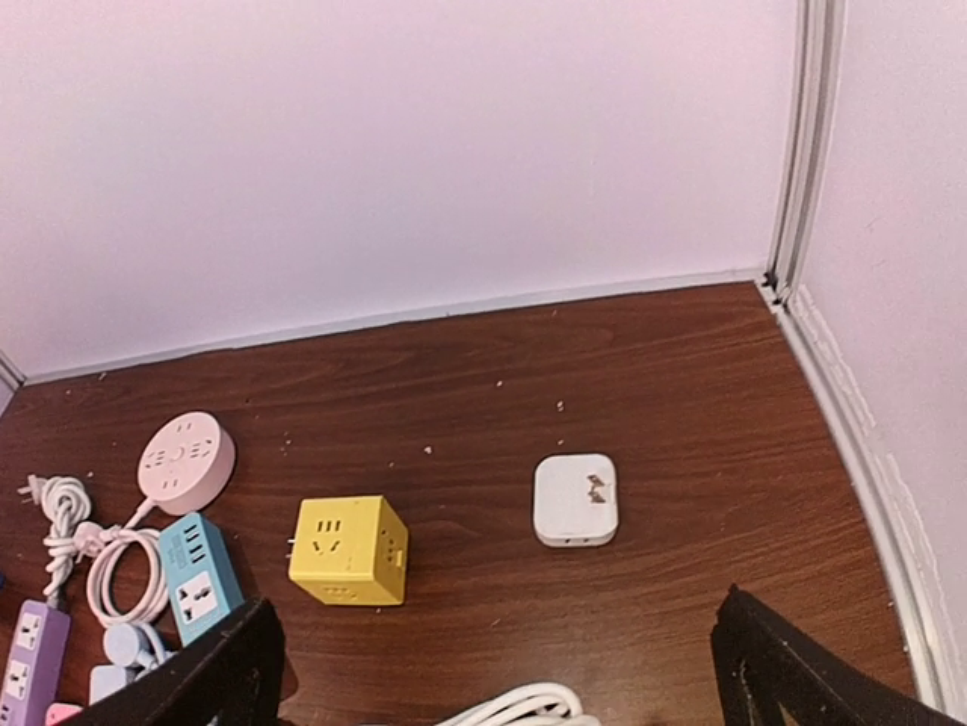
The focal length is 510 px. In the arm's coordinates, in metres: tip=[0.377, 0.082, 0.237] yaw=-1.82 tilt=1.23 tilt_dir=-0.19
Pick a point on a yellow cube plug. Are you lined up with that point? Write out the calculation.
Yellow cube plug: at (348, 560)
Spot straight below the gripper: below the picture
Gap right in the picture ≈ -0.119 m
Gap up in the picture ≈ 0.097 m
Picture right, in the arm's axes = (cos(yaw), sin(yaw)) = (cos(-1.82), sin(-1.82)) = (-0.247, -0.969)
Picture up, in the arm's axes = (-sin(yaw), cos(yaw)) = (0.969, -0.247)
Move = gap right · picture right + gap up · picture up = -0.119 · (-0.247, -0.969) + 0.097 · (0.969, -0.247) = (0.123, 0.091) m
Goal = tip + move = (0.377, 0.082) + (0.123, 0.091) = (0.500, 0.173) m
Length of the move = √(0.123² + 0.091²) = 0.153 m
Lined up (within 0.02 m)? 0.153 ≥ 0.02, so no
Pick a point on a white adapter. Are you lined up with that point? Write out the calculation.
White adapter: at (576, 484)
Spot straight below the gripper: below the picture
Gap right in the picture ≈ 0.021 m
Gap up in the picture ≈ 0.162 m
Picture right, in the arm's axes = (cos(yaw), sin(yaw)) = (cos(-1.82), sin(-1.82)) = (-0.247, -0.969)
Picture up, in the arm's axes = (-sin(yaw), cos(yaw)) = (0.969, -0.247)
Move = gap right · picture right + gap up · picture up = 0.021 · (-0.247, -0.969) + 0.162 · (0.969, -0.247) = (0.152, -0.060) m
Goal = tip + move = (0.377, 0.082) + (0.152, -0.060) = (0.529, 0.022) m
Length of the move = √(0.152² + (-0.060)²) = 0.163 m
Lined up (within 0.02 m)? 0.163 ≥ 0.02, so no
